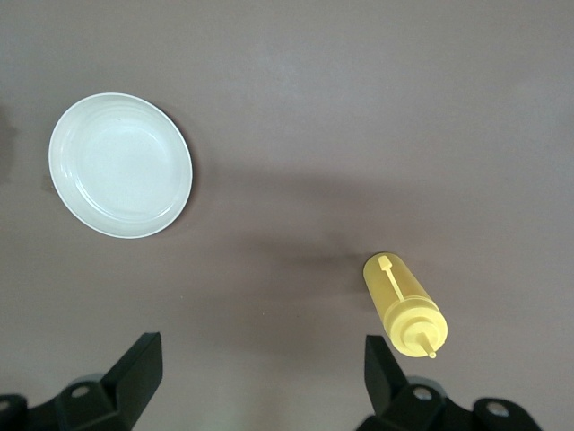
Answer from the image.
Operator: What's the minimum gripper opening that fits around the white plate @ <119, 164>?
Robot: It's about 7.8 inches across.
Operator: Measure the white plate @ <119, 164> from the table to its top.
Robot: Its top is 0.7 inches up.
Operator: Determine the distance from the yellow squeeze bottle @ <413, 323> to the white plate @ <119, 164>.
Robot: Around 17.3 inches.
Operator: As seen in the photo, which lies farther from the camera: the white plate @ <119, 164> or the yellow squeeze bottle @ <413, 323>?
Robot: The white plate lies farther out.
